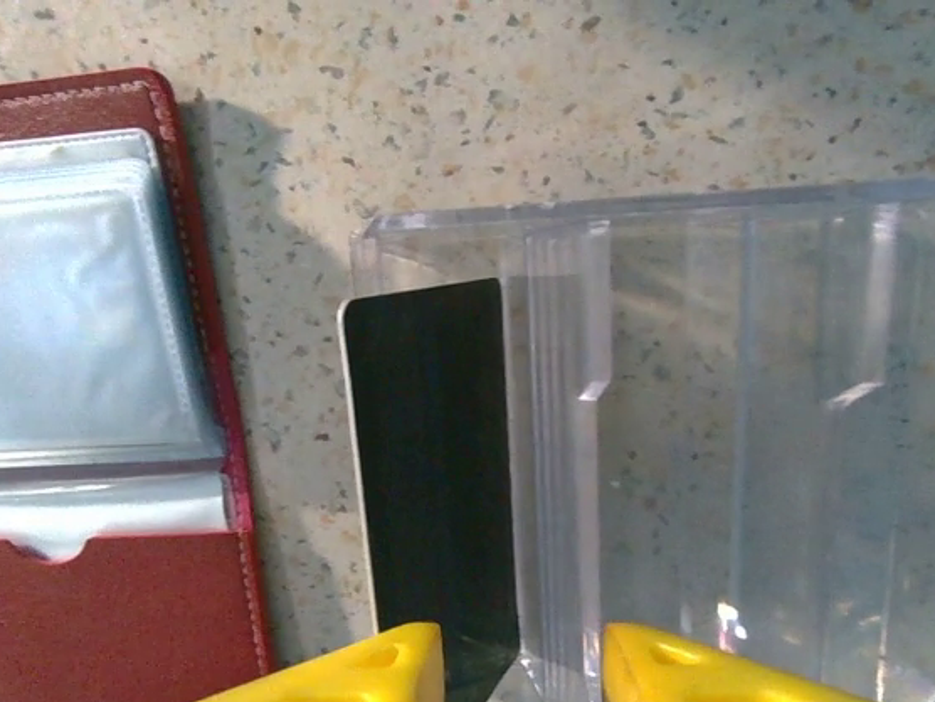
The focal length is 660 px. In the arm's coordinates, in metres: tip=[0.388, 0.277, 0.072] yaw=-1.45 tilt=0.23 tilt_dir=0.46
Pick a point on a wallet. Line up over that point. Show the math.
Wallet: pixel (88, 420)
Spot straight below the gripper: (539, 510)
Error right in the picture ≈ -0.099 m
Error up in the picture ≈ 0.021 m
Picture right, in the arm's axes = (cos(yaw), sin(yaw)) = (cos(-1.45), sin(-1.45)) = (0.121, -0.993)
Picture up, in the arm's axes = (-sin(yaw), cos(yaw)) = (0.993, 0.121)
Move = error right × picture right + error up × picture up = -0.099 × (0.121, -0.993) + 0.021 × (0.993, 0.121) = (0.009, 0.101) m
Goal = tip + move = (0.388, 0.277) + (0.009, 0.101) = (0.397, 0.378) m
Length of the move = √(0.009² + 0.101²) = 0.101 m
Already lined up (within 0.02 m)? 0.101 ≥ 0.02, so no
